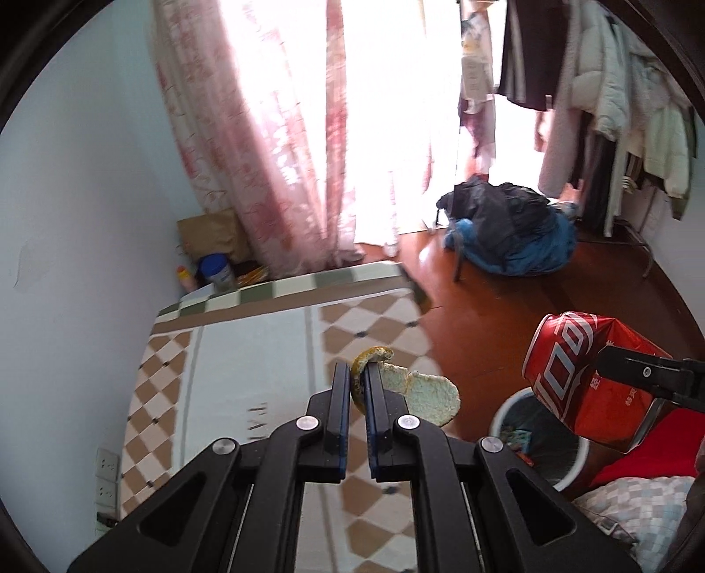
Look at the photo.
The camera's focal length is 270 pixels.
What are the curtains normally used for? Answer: They are normally used to block light and give privacy at a window.
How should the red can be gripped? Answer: Grip it gently around its sides, since its thin walls dent easily and any leftover liquid could spill.
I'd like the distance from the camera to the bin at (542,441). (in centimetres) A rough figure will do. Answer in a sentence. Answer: The z-distance from the camera to the bin at (542,441) is 49 cm.
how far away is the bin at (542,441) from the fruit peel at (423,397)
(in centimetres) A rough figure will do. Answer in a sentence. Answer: The real-world distance between the fruit peel at (423,397) and the bin at (542,441) is approximately 63 cm.
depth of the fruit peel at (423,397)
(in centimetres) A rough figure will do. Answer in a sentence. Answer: From the look of it, the fruit peel at (423,397) is 14 cm from the camera.
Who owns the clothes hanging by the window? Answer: The photo can't show who owns the clothes.
